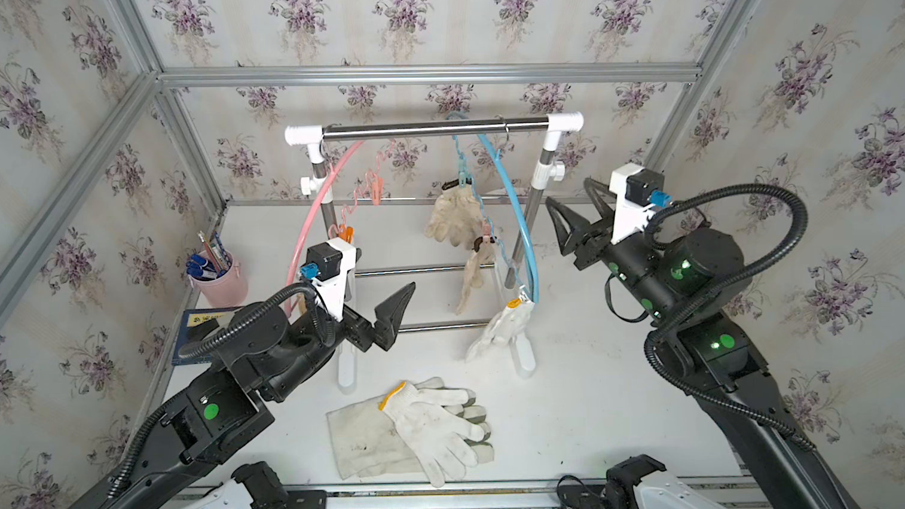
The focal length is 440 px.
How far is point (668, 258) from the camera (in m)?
0.47
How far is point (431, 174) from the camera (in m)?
1.22
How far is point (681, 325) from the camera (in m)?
0.49
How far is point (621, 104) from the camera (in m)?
1.07
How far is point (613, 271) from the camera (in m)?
0.54
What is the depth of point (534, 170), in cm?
72.9
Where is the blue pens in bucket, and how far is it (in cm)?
(213, 263), 97.8 cm
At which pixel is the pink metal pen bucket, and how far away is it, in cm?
(233, 280), 93.7 cm
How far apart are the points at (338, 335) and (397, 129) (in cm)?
30.6
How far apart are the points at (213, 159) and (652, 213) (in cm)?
106.2
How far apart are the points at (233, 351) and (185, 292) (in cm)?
80.5
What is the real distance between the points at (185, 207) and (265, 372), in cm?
83.4
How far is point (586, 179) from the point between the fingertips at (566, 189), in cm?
3.2
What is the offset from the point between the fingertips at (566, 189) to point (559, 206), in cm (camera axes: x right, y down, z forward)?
-2.1, 2.6, -3.5
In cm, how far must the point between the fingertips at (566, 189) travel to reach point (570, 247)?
9.3
